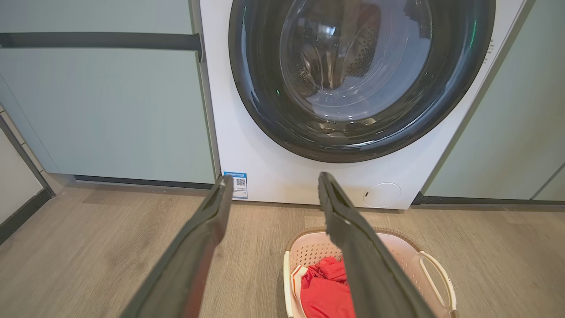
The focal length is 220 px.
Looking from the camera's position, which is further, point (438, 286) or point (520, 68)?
point (520, 68)

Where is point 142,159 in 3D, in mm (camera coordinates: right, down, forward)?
(-405, 21, 624)

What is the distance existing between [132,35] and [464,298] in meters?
0.979

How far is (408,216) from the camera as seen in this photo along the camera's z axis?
0.725m

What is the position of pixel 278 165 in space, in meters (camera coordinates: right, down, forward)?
(-0.009, 0.036, 0.606)

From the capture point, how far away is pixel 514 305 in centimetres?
50.2

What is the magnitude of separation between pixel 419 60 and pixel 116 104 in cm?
70.0

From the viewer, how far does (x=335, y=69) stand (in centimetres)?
47.5

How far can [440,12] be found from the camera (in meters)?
0.371

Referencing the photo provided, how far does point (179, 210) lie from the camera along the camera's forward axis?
2.284 ft

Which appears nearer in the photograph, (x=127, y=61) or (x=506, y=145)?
(x=127, y=61)

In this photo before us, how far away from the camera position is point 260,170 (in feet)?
2.039

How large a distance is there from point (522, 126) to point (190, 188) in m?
1.015

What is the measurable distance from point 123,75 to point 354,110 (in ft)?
1.750

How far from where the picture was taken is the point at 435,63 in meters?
0.423

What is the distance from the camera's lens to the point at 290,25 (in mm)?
421

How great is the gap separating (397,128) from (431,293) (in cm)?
34.1

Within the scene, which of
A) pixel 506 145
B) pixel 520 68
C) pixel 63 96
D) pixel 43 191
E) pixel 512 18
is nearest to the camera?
pixel 512 18

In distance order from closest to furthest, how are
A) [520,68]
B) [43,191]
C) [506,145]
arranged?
[520,68]
[506,145]
[43,191]

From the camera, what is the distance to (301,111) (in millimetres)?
509

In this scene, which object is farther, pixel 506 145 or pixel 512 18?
pixel 506 145

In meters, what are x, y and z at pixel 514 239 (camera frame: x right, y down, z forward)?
(0.766, 0.287, 0.668)

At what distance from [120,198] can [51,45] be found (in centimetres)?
48.6
